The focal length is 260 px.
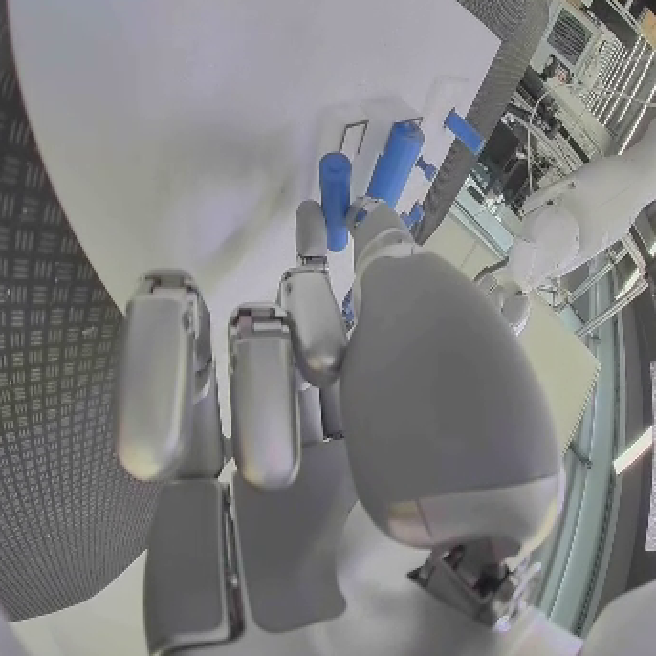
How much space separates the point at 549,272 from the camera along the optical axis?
0.28m

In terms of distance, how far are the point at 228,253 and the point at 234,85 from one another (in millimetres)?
70

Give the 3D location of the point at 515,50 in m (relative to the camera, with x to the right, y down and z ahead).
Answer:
(0.281, -0.338, 0.229)

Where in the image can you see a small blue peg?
[335, 196]

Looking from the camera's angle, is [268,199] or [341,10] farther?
[268,199]

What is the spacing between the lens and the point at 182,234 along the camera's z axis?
100 mm

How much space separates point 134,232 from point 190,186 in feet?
0.09

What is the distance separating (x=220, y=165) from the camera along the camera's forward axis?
92mm

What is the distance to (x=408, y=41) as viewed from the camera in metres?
0.11

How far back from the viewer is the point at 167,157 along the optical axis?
74mm

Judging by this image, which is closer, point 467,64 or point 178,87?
point 178,87

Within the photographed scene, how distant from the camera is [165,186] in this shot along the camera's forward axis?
0.08m

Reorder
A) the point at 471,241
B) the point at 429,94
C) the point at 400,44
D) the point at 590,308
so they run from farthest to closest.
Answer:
the point at 590,308
the point at 471,241
the point at 429,94
the point at 400,44

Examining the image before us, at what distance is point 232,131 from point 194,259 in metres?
0.05

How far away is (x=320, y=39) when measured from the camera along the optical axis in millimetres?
79

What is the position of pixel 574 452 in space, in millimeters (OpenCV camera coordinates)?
(2011, 941, 1468)

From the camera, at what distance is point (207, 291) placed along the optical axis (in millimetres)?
136

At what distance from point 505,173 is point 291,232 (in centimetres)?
177.2
